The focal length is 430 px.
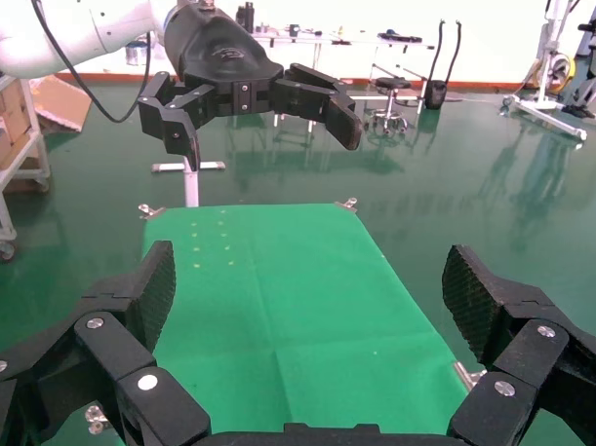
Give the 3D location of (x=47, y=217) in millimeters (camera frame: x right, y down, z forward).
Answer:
(-1495, -32, 2482)

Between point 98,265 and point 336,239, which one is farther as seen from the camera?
point 98,265

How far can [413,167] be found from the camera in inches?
140.02

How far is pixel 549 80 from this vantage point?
4.611 metres

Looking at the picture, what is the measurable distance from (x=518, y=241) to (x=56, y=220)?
111.75 inches

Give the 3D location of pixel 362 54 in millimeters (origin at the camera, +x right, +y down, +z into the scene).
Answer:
(650, -1716, 4360)

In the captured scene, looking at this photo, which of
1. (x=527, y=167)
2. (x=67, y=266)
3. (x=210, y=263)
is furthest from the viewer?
(x=527, y=167)

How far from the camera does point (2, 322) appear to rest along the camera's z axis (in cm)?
176.0

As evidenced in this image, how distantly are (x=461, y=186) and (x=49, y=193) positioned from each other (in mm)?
2951

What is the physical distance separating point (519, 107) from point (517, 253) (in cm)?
286.9

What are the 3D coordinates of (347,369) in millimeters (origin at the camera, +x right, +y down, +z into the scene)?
(90, 267, 770)

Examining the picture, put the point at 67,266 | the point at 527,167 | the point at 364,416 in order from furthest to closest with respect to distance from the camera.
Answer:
the point at 527,167 > the point at 67,266 > the point at 364,416

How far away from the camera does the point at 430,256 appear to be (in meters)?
2.517

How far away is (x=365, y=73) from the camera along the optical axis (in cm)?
448.0

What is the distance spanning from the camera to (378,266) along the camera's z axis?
1.032 metres

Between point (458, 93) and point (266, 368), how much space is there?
535.5cm

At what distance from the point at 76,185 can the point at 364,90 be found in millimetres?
3009

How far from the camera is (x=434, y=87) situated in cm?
454.8

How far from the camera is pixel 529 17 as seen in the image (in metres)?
4.763

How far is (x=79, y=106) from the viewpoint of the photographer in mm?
3923

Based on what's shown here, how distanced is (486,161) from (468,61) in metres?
1.771

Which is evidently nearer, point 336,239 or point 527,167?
point 336,239

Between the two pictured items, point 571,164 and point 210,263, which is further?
point 571,164
